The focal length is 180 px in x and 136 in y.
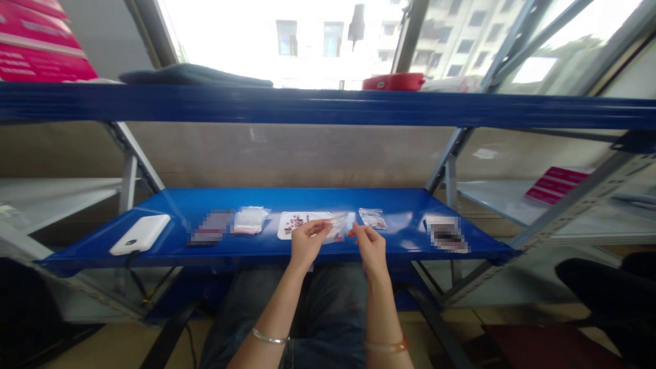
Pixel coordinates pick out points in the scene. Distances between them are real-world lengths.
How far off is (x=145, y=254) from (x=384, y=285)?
52.2cm

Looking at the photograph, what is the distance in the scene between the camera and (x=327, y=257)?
0.64m

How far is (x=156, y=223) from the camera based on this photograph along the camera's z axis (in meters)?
0.46

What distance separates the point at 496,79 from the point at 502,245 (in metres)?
0.62

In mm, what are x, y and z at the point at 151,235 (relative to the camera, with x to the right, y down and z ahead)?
(-447, 171, 419)

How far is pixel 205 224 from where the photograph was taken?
46.6cm

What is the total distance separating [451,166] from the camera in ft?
2.39

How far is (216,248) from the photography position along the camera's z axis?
0.45 metres

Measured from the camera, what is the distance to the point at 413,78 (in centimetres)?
24.5

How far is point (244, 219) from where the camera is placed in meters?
0.49

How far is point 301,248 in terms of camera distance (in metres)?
0.31

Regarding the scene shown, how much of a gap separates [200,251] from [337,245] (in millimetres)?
362

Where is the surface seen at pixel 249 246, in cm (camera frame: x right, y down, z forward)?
(-20.9, 21.8, 45.6)

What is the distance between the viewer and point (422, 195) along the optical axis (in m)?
0.85

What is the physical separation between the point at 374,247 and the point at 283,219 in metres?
0.30

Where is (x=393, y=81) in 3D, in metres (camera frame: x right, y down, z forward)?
(0.087, -0.184, 0.250)
